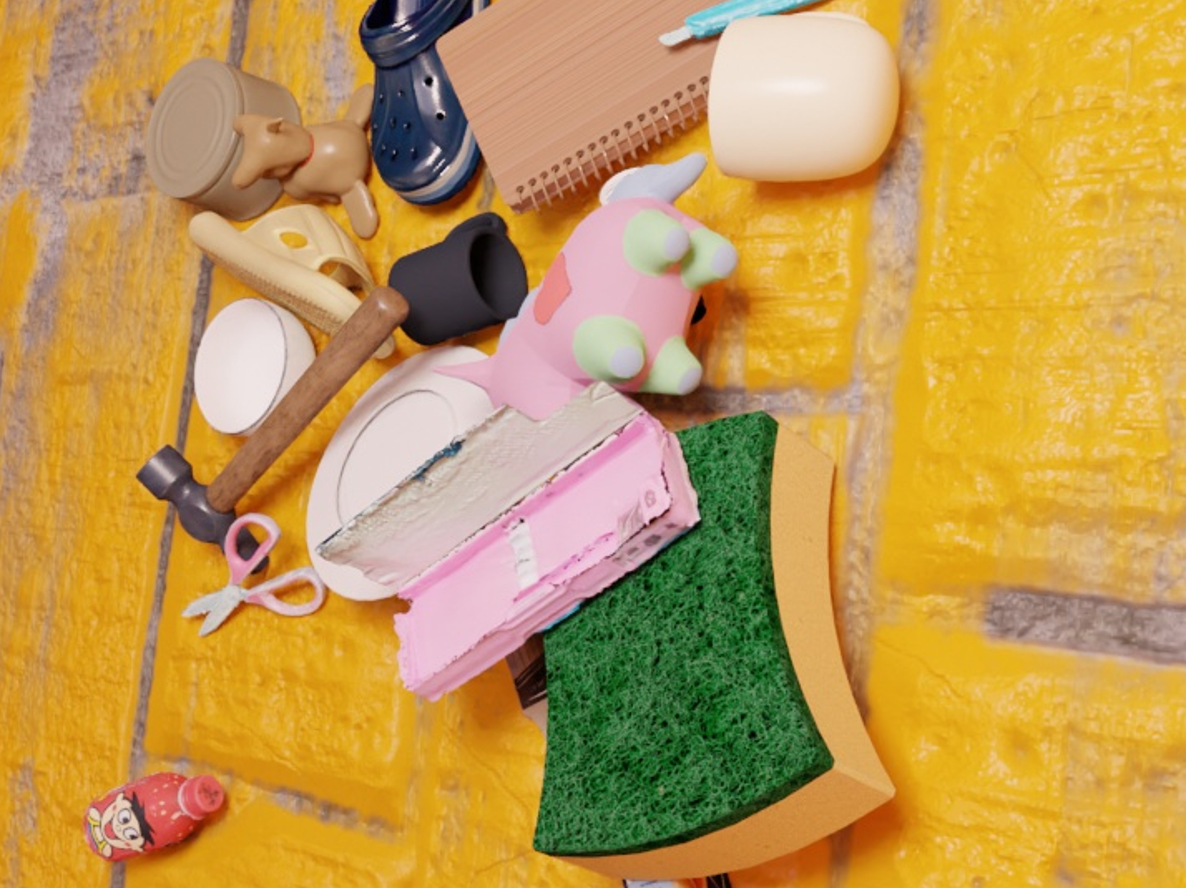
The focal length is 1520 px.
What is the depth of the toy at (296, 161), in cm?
123.8
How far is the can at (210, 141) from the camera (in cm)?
133.2
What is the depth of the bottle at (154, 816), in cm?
127.9
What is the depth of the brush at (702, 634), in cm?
90.9
